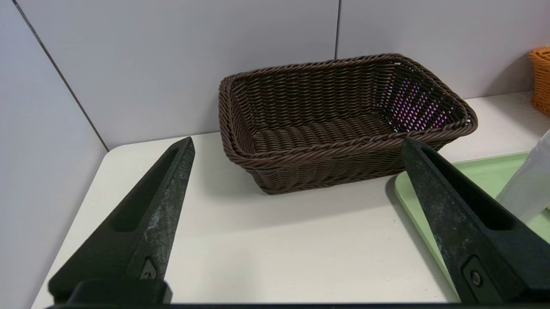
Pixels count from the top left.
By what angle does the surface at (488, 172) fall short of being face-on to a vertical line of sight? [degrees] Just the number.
3
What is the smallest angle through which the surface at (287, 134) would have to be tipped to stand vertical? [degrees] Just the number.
89
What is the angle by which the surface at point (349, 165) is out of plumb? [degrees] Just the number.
21
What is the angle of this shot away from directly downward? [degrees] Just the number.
48
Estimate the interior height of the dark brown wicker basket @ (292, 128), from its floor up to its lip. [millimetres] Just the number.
96
